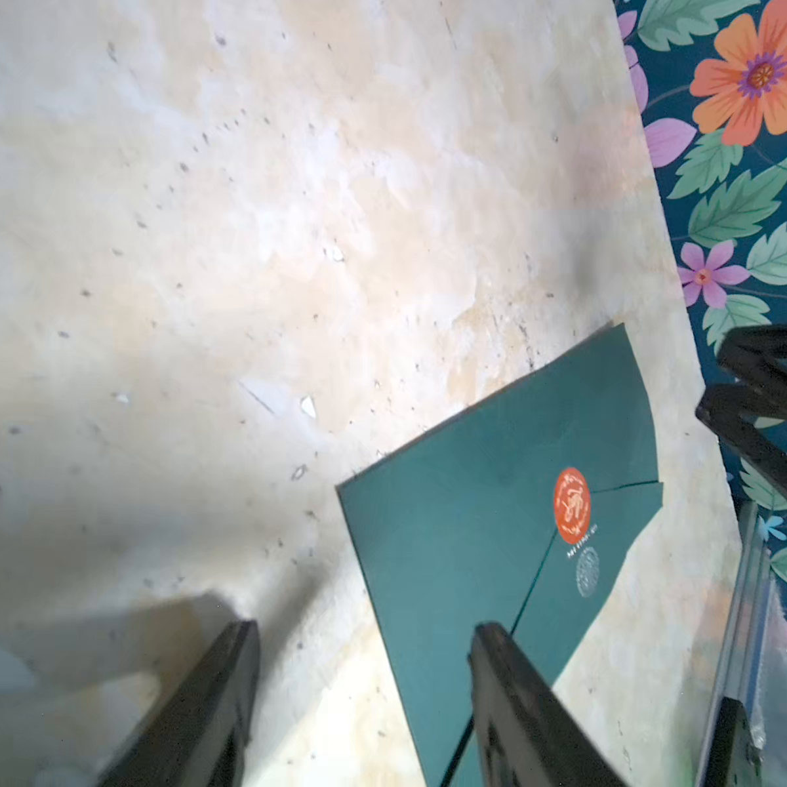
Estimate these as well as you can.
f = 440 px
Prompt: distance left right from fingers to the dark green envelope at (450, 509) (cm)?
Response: 2.5 centimeters to the right

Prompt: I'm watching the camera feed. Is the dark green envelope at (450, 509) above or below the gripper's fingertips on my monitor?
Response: above

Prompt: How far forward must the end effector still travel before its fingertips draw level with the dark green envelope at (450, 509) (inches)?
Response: 1.9 inches

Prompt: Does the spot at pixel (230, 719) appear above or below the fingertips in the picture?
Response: below

